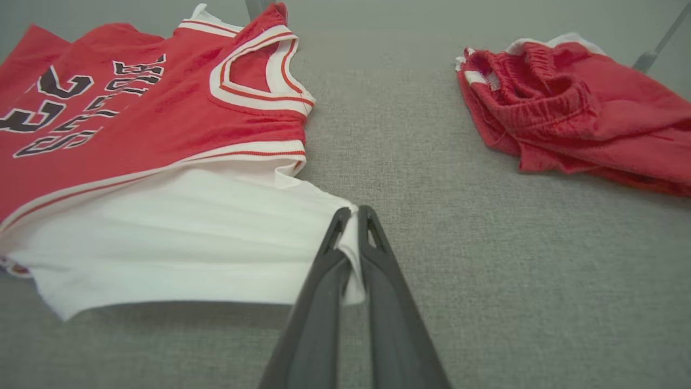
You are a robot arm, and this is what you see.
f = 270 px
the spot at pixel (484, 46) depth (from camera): 31.7 cm
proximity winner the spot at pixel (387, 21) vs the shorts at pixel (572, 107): the shorts at pixel (572, 107)
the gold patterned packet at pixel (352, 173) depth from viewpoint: no gold patterned packet visible
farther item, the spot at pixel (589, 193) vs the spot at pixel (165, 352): the spot at pixel (589, 193)
